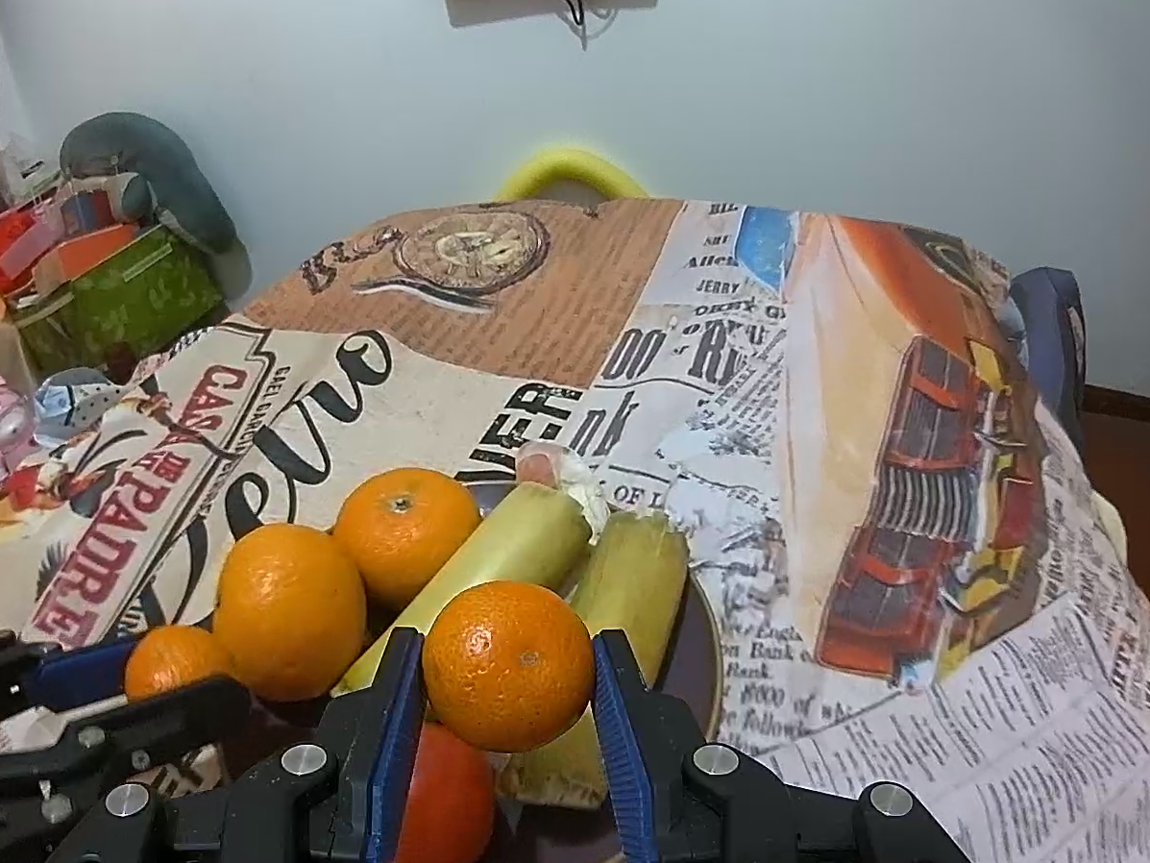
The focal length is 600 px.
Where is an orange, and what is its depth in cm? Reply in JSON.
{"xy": [506, 654], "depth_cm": 10.1}
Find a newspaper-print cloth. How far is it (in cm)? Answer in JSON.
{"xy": [933, 620], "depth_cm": 19.4}
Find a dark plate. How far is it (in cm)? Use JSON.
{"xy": [544, 853], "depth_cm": 16.0}
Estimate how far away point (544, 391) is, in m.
0.358
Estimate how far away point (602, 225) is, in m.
0.487
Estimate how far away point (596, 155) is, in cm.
106.1
